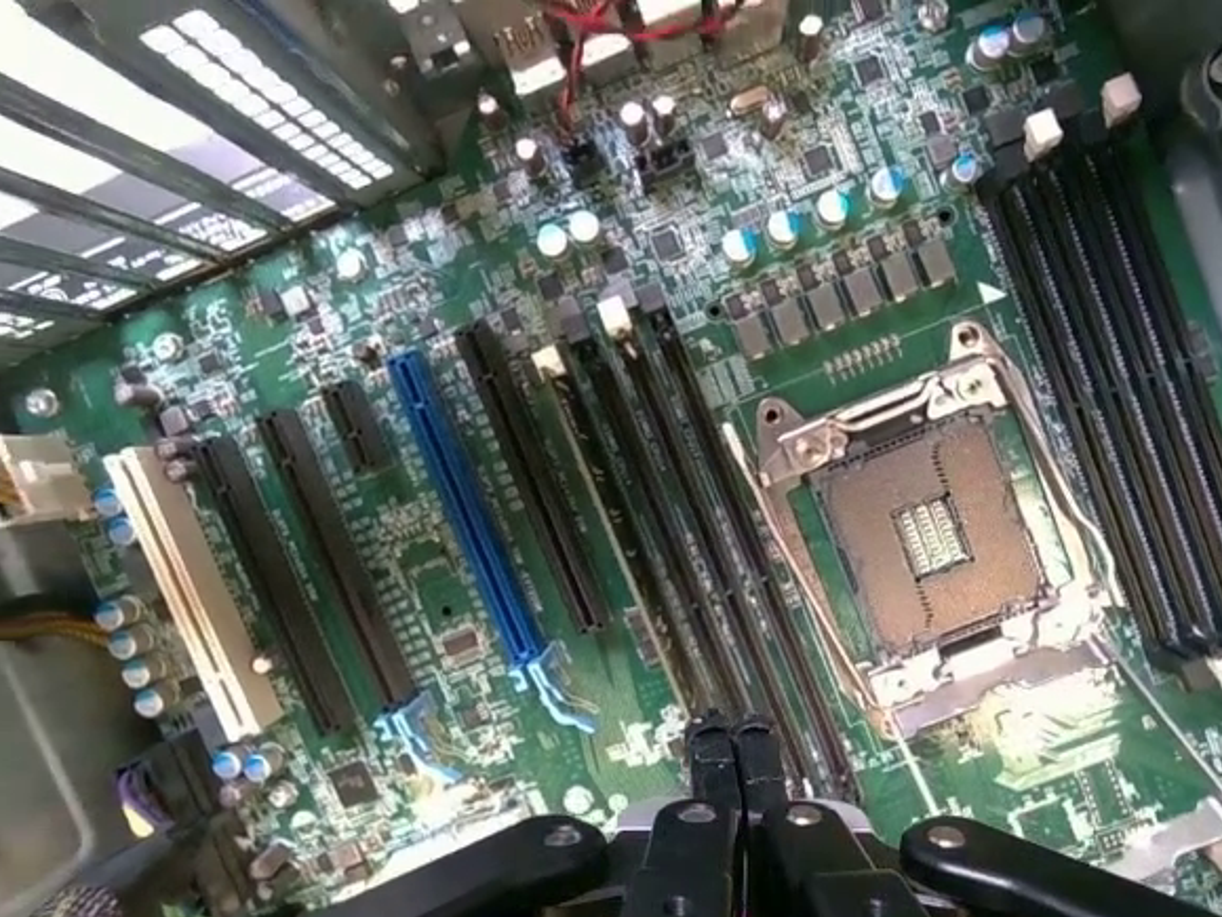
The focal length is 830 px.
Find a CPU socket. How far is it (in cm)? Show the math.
Pixel: (944, 547)
Edge pixels: (880, 394), (996, 684)
Apparent span = sqrt((996 - 880)^2 + (684 - 394)^2) = 312 px
Physical span ≈ 8.4 cm
Distance from the camera = focal length * physical span / apparent span = 830 * 8.4 / 312 = 22.3 cm
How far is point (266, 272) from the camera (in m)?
0.231
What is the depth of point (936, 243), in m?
0.215
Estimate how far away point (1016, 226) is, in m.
0.215
